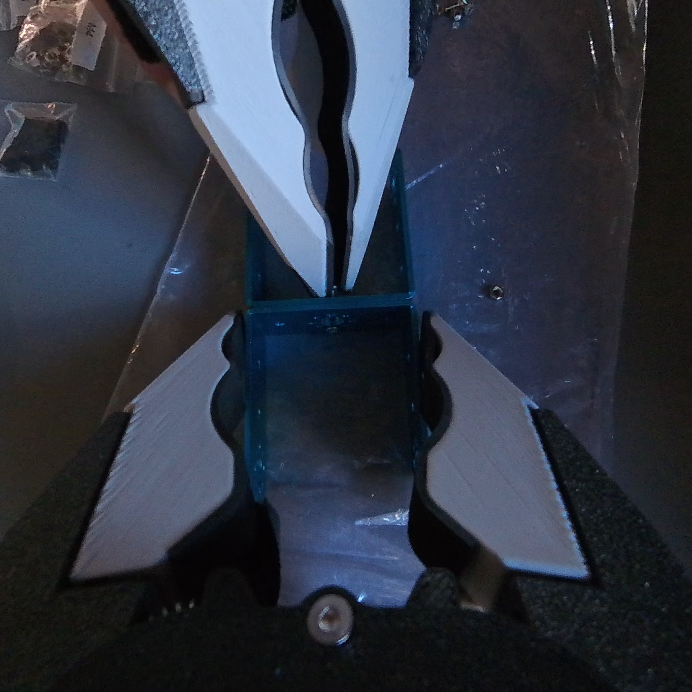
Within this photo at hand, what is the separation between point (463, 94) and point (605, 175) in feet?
0.231

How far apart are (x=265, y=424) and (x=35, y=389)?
0.292 feet

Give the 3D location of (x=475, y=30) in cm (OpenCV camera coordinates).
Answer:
(6.0, -14.7, 19.6)

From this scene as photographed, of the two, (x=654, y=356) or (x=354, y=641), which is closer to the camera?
(x=354, y=641)

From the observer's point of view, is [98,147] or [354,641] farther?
[98,147]

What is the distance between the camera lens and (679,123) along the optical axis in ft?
0.599

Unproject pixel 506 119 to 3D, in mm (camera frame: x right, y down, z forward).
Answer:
(70, -99, 183)

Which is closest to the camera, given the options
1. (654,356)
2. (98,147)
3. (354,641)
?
(354,641)

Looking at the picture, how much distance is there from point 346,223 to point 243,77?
1.77 inches

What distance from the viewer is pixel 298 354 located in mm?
155

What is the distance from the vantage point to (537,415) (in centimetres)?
9.1

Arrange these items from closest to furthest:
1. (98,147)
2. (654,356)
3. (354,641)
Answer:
(354,641), (654,356), (98,147)

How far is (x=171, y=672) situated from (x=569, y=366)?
153 mm

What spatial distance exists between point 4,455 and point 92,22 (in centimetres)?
19.5

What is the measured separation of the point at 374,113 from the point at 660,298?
5.16 inches

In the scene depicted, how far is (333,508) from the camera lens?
0.462 ft

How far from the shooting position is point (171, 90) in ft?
0.328

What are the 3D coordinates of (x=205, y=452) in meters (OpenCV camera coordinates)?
(-0.028, 0.021, 0.079)

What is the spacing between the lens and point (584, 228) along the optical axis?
0.556ft

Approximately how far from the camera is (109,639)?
51 millimetres

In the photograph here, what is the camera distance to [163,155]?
0.178 metres

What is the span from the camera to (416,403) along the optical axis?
0.140 metres
